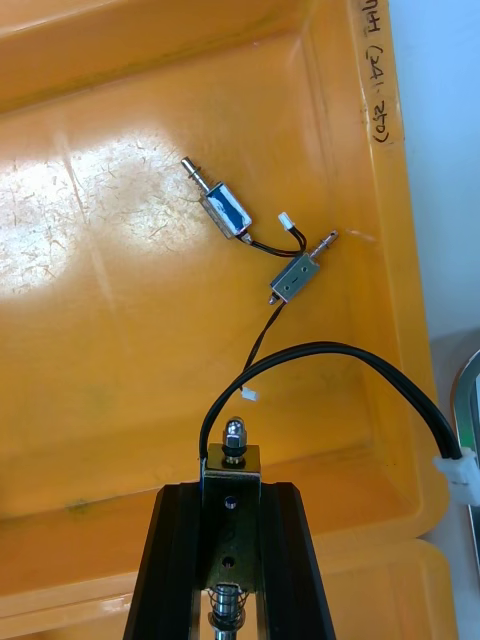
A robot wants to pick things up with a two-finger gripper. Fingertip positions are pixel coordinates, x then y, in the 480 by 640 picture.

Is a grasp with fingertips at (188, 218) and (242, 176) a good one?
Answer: Yes

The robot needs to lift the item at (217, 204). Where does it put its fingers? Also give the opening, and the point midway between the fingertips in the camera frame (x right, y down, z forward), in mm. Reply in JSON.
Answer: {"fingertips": [[194, 226], [247, 183]], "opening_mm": 41, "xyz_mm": [-6, -64, 238]}

